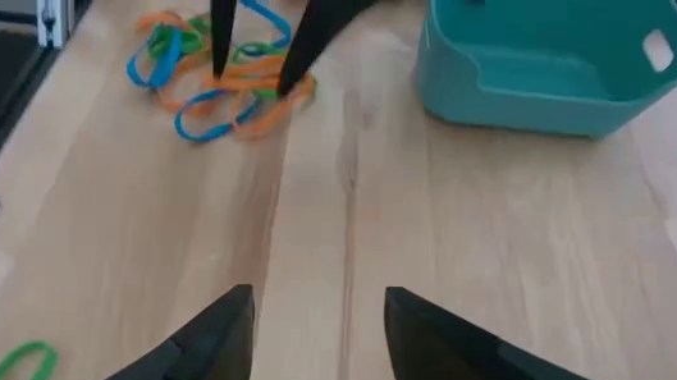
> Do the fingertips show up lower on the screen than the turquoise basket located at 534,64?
yes
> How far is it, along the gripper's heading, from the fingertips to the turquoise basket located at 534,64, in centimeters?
24.9
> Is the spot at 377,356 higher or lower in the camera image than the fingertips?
lower
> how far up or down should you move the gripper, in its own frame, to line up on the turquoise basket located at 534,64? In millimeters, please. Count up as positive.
66
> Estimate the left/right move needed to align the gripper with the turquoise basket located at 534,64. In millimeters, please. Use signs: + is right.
184
